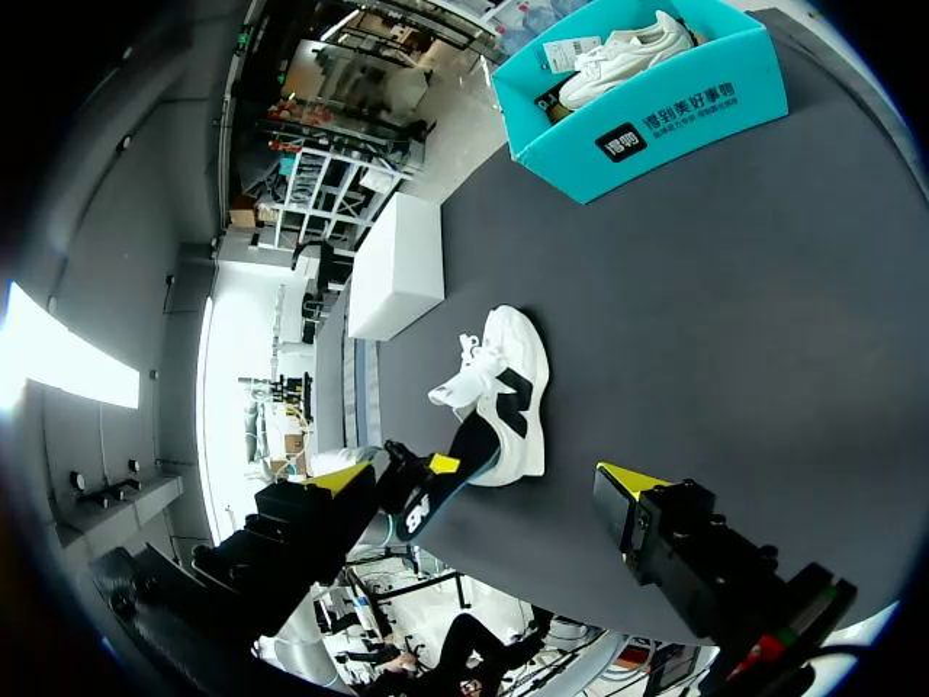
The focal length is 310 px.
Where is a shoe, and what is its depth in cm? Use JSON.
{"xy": [501, 381], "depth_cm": 45.0}
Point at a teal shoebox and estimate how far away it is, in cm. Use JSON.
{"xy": [598, 163], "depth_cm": 33.2}
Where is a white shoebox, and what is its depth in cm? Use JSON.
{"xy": [398, 282], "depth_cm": 64.8}
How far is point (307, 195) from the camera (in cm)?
301.3
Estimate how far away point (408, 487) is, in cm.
44.8
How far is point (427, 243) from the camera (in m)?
0.73
